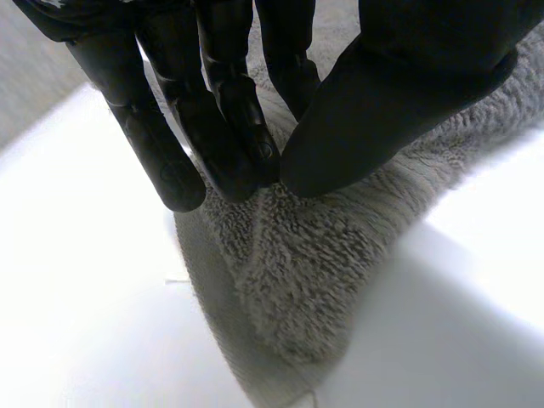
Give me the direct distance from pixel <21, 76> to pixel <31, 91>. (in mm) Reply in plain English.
About 24 mm apart.
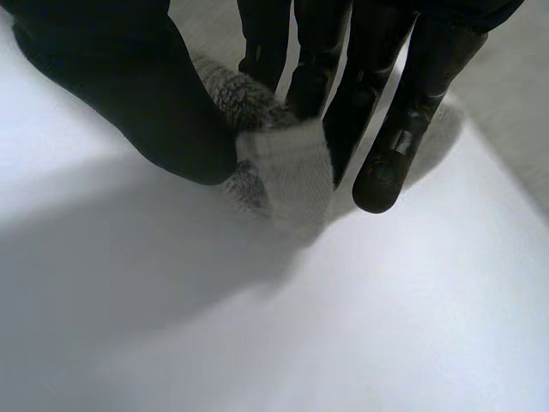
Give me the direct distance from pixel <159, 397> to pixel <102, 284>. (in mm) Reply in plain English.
About 46 mm apart.
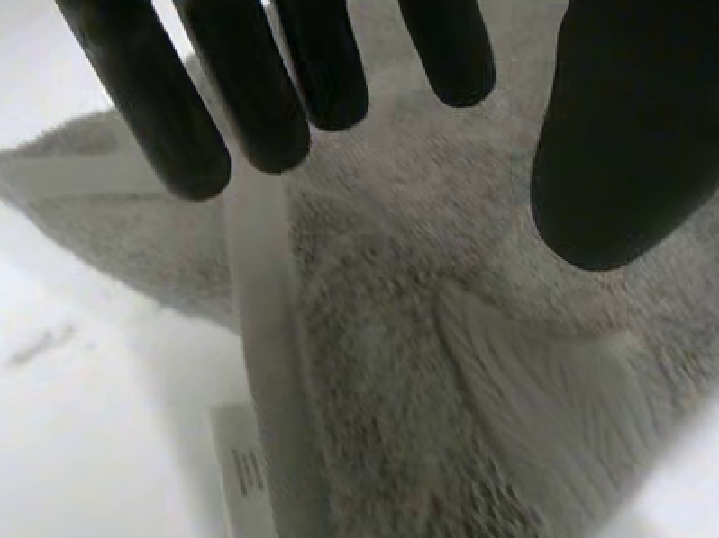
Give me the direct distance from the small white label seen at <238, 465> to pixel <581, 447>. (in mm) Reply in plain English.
About 99 mm apart.
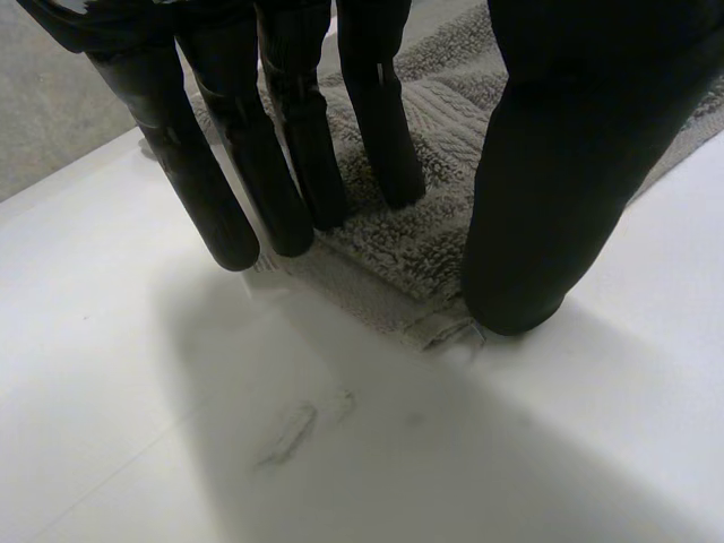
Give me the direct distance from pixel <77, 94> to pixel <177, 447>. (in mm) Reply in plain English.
About 559 mm apart.
